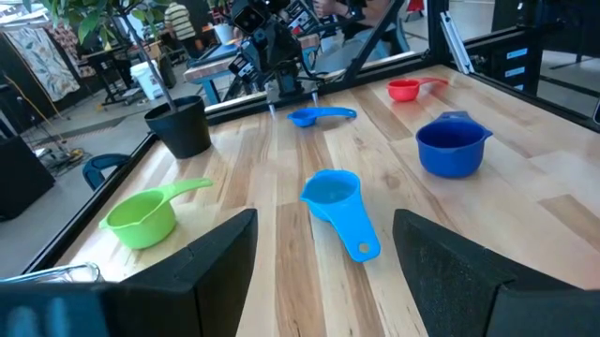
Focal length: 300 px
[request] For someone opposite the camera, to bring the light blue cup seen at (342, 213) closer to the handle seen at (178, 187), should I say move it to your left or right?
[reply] Right.
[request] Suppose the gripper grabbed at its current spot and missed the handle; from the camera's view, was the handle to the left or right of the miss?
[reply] Left.
